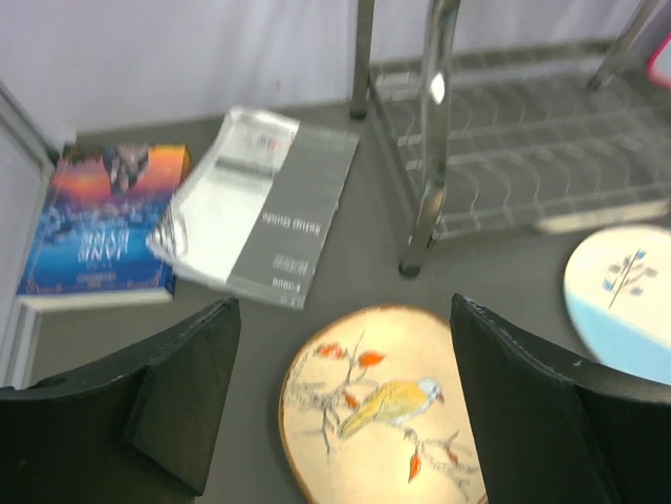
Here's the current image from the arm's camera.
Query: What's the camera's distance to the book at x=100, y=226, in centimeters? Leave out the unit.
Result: 45.9
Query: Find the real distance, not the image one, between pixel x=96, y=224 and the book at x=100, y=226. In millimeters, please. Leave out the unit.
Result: 5
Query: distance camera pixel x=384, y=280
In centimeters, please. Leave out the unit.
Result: 45.8
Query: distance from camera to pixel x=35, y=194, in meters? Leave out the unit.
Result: 0.543
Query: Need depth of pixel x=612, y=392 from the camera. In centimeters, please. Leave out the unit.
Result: 6.4
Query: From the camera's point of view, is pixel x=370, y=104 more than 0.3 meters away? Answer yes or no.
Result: Yes.
